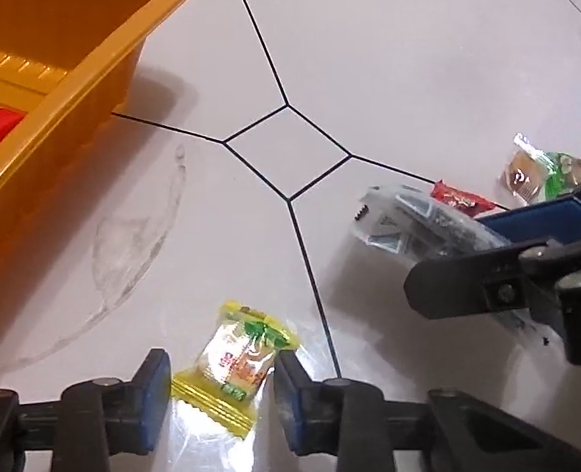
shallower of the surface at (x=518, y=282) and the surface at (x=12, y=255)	The surface at (x=518, y=282)
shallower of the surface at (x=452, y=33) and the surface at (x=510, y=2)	The surface at (x=452, y=33)
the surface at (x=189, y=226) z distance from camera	207mm
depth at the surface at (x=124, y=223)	202mm
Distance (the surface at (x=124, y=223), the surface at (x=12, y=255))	51mm
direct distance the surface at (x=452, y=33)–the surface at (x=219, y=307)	271mm
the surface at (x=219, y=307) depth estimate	188mm
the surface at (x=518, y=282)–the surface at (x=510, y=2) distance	376mm
